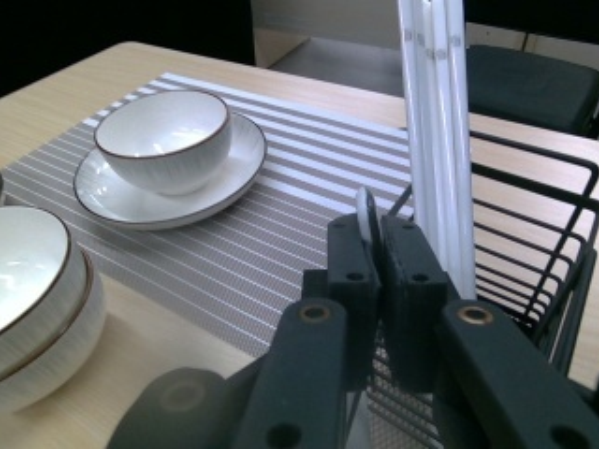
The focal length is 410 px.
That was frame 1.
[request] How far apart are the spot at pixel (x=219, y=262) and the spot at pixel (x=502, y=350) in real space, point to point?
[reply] approximately 30.3 centimetres
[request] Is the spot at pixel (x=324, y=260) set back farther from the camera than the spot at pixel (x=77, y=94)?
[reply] no
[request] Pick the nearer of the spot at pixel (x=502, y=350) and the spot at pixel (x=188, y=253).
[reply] the spot at pixel (x=502, y=350)
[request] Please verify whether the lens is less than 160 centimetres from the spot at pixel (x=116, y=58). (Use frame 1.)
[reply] yes
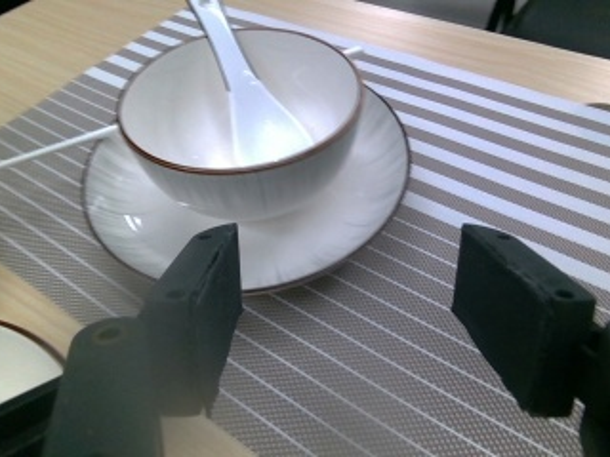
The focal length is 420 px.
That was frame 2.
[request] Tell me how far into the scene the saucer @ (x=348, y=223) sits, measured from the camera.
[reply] approximately 22.8 centimetres
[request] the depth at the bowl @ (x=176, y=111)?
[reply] approximately 22.8 centimetres
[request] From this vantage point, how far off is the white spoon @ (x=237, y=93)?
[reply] approximately 22.6 centimetres
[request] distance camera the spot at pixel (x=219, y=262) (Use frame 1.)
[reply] approximately 34.6 centimetres
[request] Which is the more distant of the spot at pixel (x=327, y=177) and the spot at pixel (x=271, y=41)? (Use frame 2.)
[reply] the spot at pixel (x=271, y=41)
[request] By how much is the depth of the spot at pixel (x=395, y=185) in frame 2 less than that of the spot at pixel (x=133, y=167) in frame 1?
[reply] 12.1 centimetres
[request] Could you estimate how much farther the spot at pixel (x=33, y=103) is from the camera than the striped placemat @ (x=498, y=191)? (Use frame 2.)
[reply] approximately 8.1 centimetres
